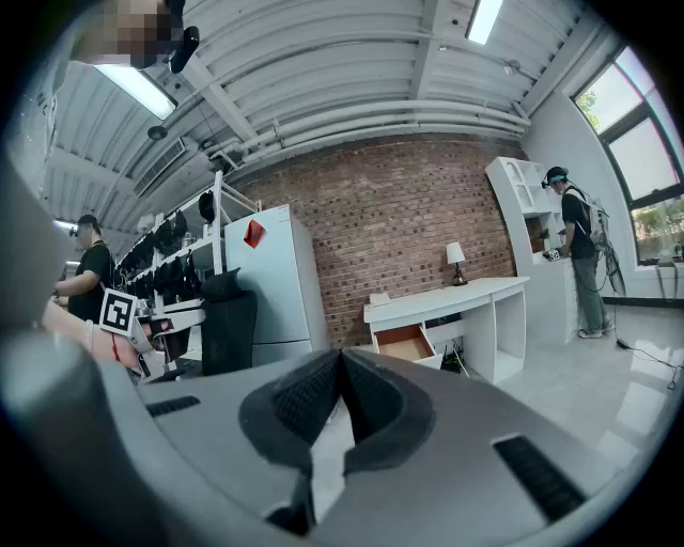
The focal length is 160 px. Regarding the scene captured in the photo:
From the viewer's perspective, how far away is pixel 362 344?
1.432 metres

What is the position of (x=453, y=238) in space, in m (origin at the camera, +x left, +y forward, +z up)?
(-1.103, 1.385, 0.315)

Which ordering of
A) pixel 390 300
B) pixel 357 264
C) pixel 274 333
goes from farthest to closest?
pixel 357 264, pixel 390 300, pixel 274 333

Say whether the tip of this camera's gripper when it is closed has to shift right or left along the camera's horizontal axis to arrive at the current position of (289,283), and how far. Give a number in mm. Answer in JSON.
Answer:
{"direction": "left", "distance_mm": 295}

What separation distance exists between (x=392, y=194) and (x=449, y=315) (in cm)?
126.5

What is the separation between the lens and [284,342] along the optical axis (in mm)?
887

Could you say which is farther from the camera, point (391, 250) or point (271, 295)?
point (391, 250)

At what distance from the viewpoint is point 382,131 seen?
1483mm

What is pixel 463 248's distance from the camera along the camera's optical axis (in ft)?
4.493

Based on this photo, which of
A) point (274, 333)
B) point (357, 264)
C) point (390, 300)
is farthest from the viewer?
point (357, 264)

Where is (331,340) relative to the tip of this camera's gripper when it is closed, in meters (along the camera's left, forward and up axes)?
(0.083, 1.361, -0.610)

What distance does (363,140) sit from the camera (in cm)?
154.4

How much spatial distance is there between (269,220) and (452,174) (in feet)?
6.176

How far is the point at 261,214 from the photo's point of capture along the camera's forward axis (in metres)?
0.949

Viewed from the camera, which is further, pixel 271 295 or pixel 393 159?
pixel 393 159

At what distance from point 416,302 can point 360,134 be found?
6.082 ft

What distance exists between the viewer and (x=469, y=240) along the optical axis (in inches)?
53.68

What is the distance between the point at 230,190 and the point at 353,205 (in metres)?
1.119

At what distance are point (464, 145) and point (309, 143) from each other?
1.863 metres

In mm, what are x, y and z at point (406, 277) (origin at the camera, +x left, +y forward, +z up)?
(-600, 1422, -59)

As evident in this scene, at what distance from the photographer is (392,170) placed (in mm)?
1487

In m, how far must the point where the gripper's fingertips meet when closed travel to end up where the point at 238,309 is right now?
0.848

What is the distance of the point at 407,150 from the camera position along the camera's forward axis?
1.480 metres

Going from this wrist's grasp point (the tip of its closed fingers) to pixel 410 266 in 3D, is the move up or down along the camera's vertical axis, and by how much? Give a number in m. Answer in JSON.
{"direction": "up", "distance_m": 0.092}

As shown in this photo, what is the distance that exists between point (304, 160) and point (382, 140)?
0.923 meters

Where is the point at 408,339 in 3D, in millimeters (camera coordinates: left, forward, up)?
(-432, 946, -439)
